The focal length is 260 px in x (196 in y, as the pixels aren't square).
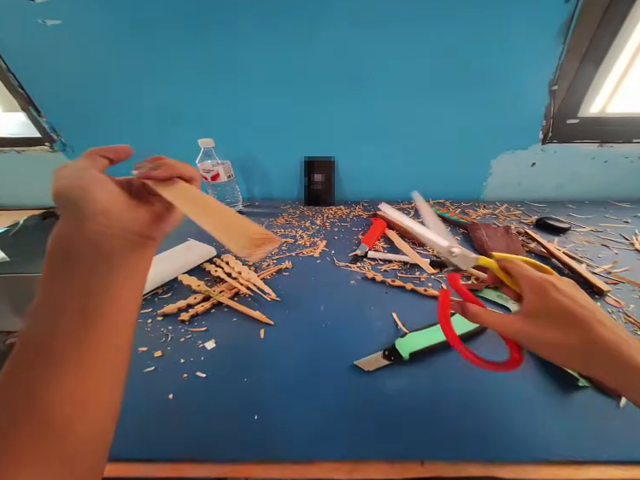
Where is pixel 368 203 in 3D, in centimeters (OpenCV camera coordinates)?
(13.3, -13.6, 69.5)

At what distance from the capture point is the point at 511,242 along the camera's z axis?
1.622ft

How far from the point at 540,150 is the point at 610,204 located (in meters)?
0.324

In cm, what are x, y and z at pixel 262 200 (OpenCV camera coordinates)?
(-15.9, -15.2, 75.2)

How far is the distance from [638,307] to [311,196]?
2.145 feet

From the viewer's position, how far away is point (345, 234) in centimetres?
56.5

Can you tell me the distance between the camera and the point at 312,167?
26.16 inches

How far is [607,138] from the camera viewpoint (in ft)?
1.856

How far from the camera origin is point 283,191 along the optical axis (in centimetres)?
73.8

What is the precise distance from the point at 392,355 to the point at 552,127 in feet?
2.447

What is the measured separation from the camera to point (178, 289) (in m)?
0.460

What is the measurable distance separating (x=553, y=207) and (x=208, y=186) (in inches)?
35.12

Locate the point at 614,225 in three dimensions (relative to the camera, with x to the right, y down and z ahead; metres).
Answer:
(0.699, -0.045, 0.563)

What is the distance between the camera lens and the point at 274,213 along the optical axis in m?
0.677

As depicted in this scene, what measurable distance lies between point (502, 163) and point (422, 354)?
25.64 inches

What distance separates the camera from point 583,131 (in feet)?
1.819

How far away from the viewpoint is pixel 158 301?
436 millimetres
